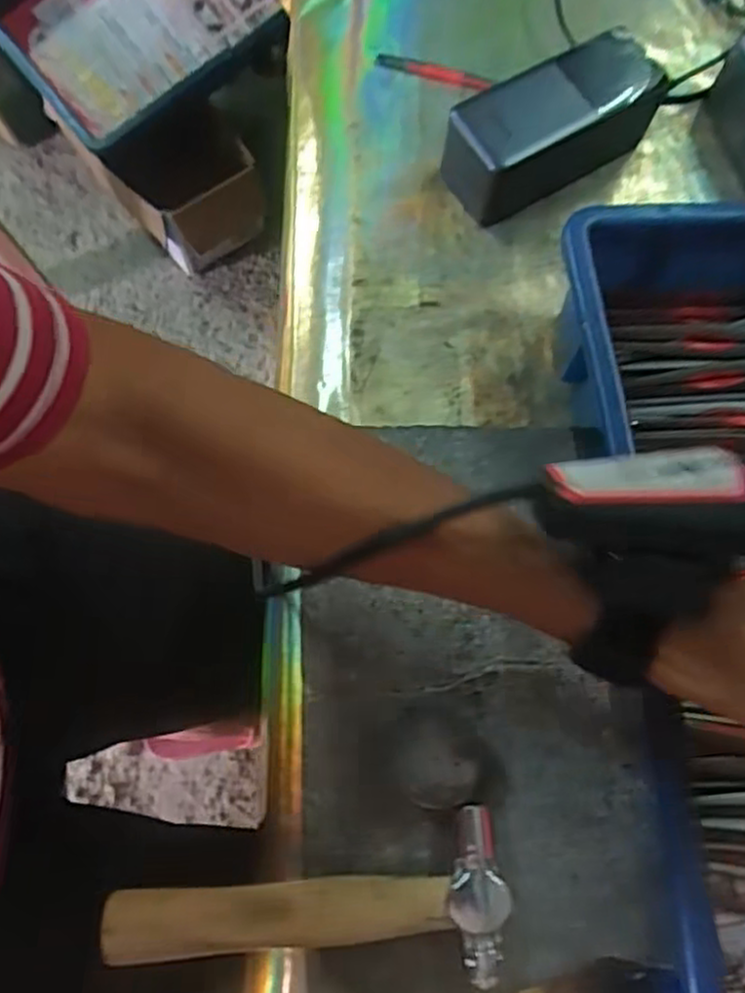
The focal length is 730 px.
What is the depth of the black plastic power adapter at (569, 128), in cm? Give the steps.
Edge pixels: (443, 182), (659, 65)
True span ≈ 14.7 cm
Span in pixels = sqrt((659 - 443)^2 + (182 - 65)^2) = 246 px
Depth = focal length * true span / span in pixels = 730 * 14.7 / 246 = 43.6 cm
